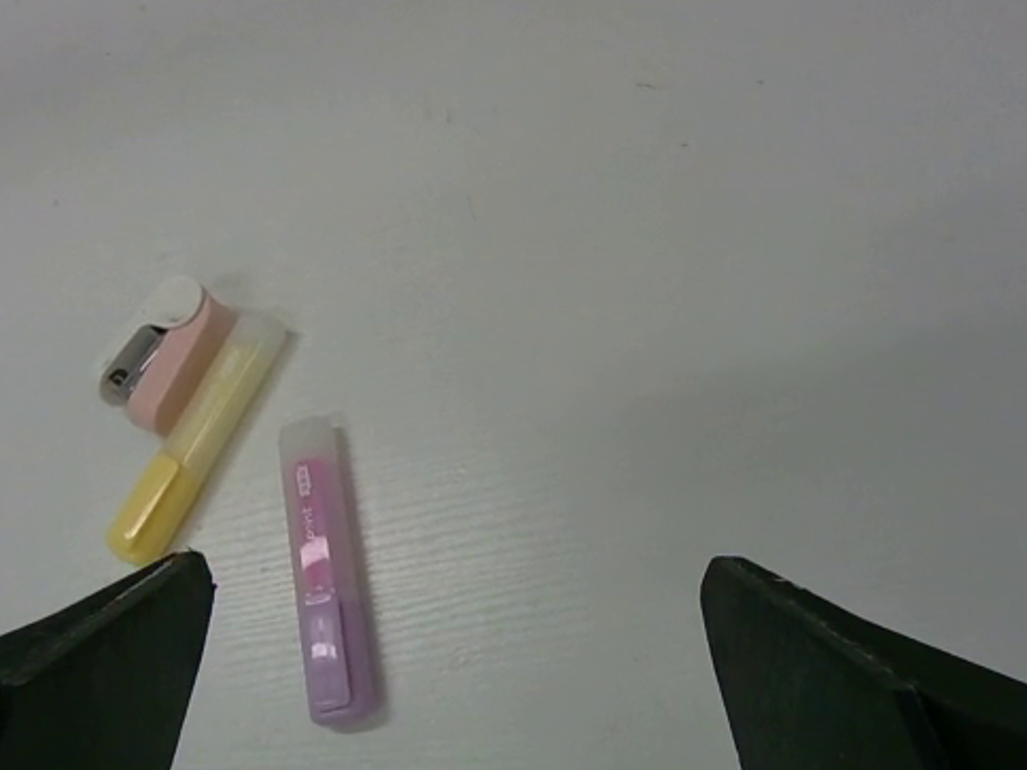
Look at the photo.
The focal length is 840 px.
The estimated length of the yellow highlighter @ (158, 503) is 116 millimeters.
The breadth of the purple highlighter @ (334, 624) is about 22 millimeters.
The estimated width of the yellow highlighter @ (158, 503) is 22 millimeters.
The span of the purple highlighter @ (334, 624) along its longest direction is 118 millimeters.
